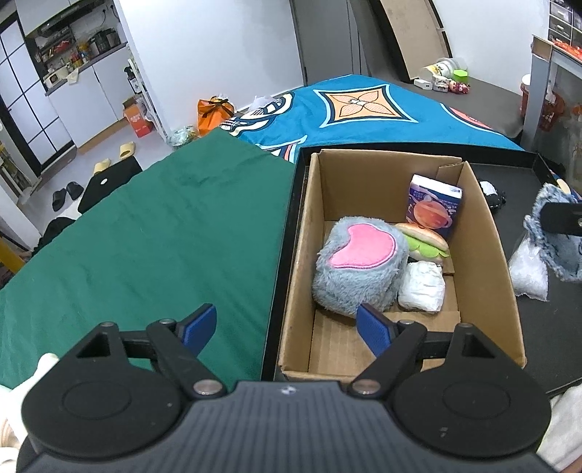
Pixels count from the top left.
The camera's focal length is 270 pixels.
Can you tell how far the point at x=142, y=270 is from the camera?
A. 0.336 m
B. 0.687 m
A
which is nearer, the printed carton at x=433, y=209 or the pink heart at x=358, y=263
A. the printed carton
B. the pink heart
B
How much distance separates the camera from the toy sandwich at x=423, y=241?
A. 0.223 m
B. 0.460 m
A
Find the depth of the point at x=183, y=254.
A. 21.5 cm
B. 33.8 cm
B
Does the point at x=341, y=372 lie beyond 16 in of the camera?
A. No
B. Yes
A
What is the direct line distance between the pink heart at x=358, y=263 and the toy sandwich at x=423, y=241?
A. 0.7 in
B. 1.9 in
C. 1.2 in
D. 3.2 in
D
